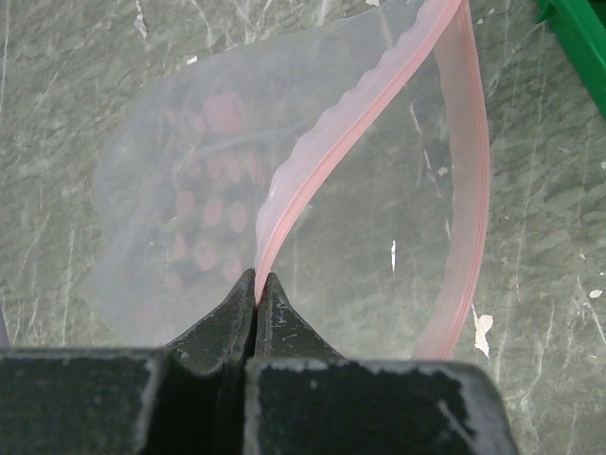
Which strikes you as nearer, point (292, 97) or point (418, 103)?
point (418, 103)

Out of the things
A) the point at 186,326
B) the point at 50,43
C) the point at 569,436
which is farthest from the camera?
the point at 50,43

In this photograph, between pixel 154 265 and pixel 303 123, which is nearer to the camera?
pixel 303 123

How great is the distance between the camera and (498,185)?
33.0 cm

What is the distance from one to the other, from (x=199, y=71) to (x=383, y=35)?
17.7 cm

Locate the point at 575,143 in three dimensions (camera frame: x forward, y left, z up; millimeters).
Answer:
(317, -204, 63)

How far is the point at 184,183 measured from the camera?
0.398 metres

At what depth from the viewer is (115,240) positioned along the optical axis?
42.2 cm

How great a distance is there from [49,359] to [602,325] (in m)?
0.374

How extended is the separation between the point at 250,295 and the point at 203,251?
288 millimetres

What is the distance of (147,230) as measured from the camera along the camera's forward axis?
410 millimetres

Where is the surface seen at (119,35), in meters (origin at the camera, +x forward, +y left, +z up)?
(0.422, 0.195, 0.204)

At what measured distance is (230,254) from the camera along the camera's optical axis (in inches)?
15.08

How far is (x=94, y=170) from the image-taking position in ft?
1.409

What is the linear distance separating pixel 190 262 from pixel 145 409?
37.6 centimetres

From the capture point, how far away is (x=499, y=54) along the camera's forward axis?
0.330 m

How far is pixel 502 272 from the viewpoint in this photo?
0.329 m
